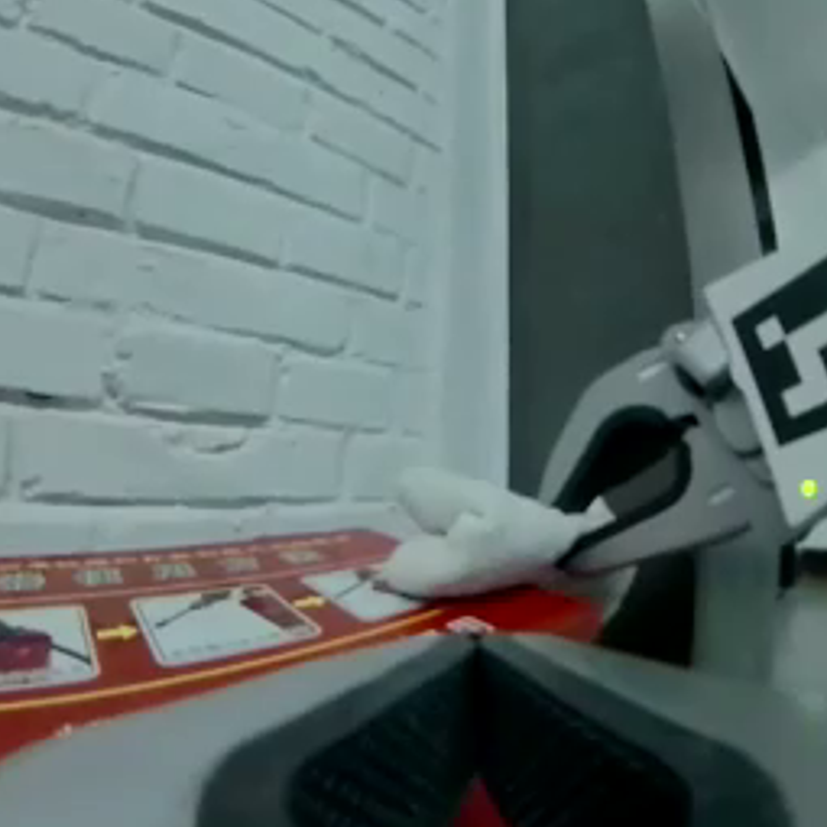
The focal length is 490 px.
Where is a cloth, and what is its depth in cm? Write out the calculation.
Pixel: (465, 530)
Edges: (482, 590), (505, 489)
Apparent size = √((505 - 482)² + (590 - 489)²) = 104 px
Actual size ≈ 4.7 cm
Depth = focal length × actual size / apparent size = 490 × 4.7 / 104 = 22.1 cm
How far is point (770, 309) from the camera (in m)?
0.15
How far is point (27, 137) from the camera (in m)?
0.25
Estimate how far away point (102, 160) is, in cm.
28.5
